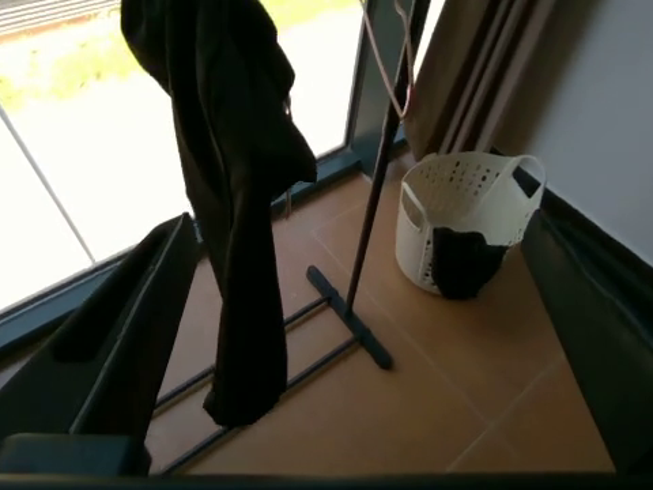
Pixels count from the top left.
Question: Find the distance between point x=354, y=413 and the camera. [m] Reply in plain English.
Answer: Point x=354, y=413 is at a depth of 1.26 metres.

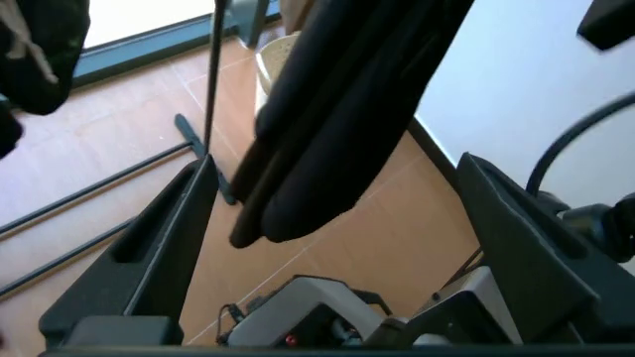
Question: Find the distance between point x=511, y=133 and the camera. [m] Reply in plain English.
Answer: Point x=511, y=133 is at a depth of 1.28 metres.

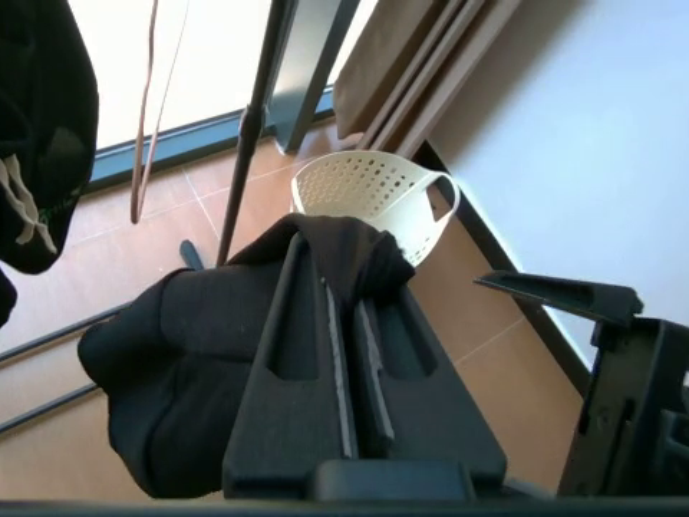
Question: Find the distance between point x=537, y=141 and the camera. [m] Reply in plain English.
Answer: Point x=537, y=141 is at a depth of 1.40 metres.

